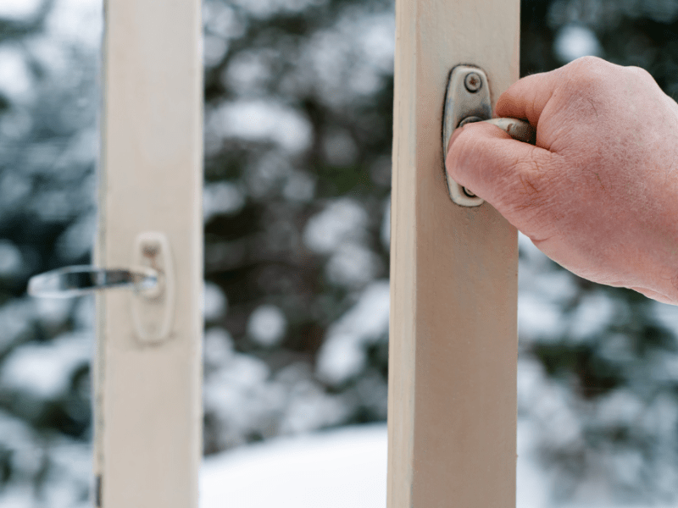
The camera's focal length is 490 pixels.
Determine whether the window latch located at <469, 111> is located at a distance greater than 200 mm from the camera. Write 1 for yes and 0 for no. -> 1
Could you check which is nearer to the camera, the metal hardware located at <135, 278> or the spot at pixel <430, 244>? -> spot at pixel <430, 244>
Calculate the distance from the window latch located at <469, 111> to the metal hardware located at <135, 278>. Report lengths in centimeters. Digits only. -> 24.2
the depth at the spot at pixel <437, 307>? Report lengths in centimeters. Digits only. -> 26.5
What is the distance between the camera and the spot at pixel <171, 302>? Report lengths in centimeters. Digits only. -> 35.4
